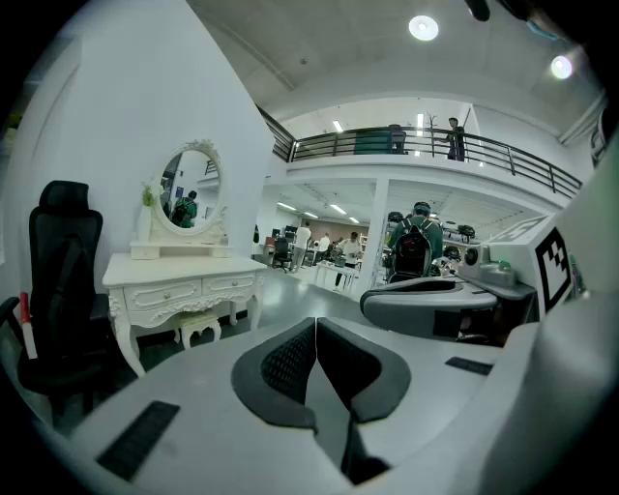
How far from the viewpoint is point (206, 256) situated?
0.942 m

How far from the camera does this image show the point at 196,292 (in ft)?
2.145

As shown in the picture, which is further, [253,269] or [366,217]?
[366,217]

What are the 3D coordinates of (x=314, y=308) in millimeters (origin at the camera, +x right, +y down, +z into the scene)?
(43, 939, 2111)

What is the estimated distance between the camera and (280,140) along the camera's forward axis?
329.7 cm

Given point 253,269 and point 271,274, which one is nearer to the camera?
point 253,269

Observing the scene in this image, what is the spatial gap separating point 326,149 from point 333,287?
3427mm

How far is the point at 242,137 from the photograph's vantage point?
106.0 centimetres

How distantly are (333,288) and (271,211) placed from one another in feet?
10.039

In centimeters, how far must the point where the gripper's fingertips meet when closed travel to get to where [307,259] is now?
533.9

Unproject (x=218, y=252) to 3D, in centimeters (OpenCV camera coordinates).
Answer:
(-70.7, 4.4, 99.1)

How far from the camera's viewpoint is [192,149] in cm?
72.5

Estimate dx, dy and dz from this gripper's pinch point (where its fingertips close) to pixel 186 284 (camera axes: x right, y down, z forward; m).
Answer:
(-0.646, 0.138, 0.485)

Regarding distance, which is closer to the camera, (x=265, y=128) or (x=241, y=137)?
(x=241, y=137)

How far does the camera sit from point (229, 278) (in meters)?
0.824

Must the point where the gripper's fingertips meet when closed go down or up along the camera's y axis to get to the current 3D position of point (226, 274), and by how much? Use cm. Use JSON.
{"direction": "down", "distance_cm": 11.0}

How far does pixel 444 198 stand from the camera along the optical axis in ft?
9.038

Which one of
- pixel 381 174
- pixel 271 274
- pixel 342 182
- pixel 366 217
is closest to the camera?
pixel 381 174

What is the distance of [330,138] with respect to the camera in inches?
127.24

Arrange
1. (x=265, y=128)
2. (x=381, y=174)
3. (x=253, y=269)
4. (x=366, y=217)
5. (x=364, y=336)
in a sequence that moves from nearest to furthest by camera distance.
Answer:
(x=364, y=336) → (x=253, y=269) → (x=265, y=128) → (x=381, y=174) → (x=366, y=217)

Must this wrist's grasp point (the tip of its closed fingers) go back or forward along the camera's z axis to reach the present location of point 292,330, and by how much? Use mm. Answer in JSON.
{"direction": "back", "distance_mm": 23}

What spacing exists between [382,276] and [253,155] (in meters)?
2.770

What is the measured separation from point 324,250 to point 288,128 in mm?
4112

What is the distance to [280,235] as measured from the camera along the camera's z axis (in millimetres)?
4986

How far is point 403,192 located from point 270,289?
3.559 metres

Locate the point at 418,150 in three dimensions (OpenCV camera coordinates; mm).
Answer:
(2173, -1983, 2270)

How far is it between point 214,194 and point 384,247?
2629mm
